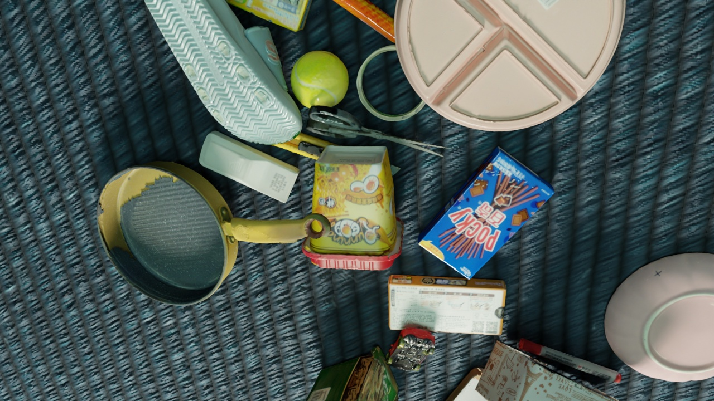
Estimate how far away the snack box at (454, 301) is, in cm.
69.1
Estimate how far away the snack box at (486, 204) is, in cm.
63.4
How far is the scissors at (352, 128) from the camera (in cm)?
59.2
